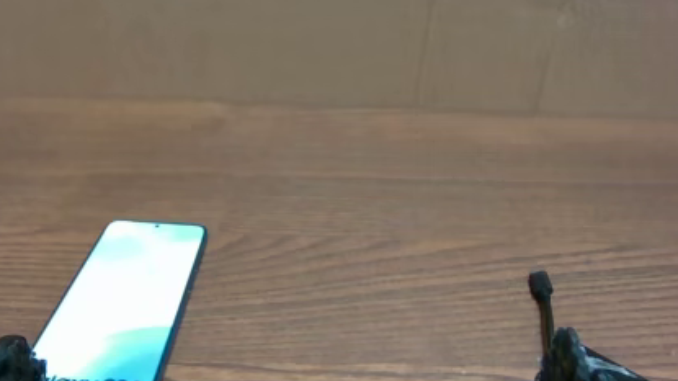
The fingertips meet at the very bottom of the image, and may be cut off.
jaw tip to the phone distance (cm) = 24.0
